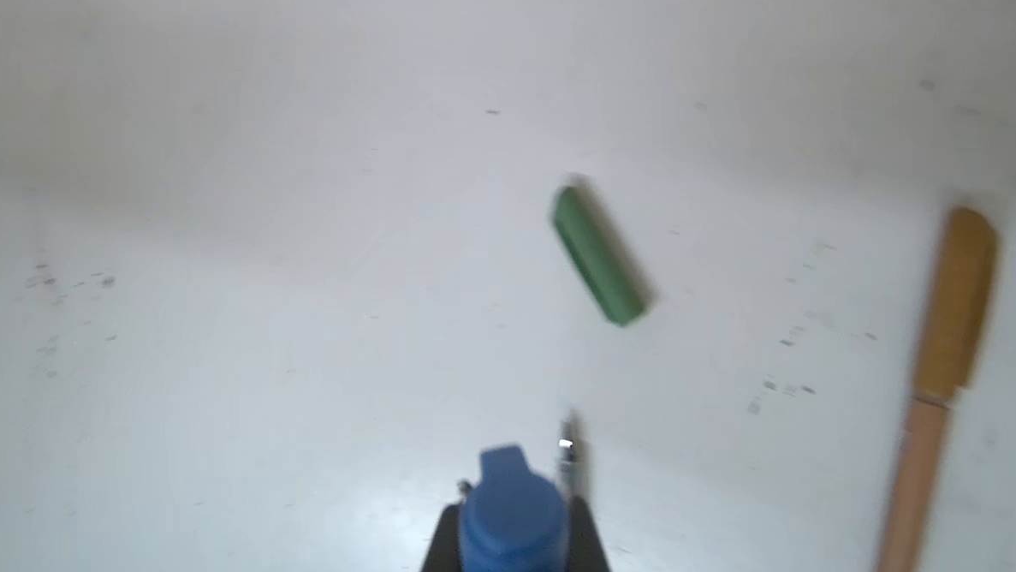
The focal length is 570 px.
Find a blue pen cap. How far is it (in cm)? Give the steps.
Pixel: (513, 514)
Opposite edges: (461, 567), (566, 567)
Size in pixels = 566 − 461 = 105 px
Actual size ≈ 1.2 cm
Distance = focal length × actual size ÷ size in pixels = 570 × 1.2 ÷ 105 = 6.5 cm
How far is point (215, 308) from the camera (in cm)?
32.2
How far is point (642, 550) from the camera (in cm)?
22.4
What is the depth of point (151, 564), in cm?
32.3
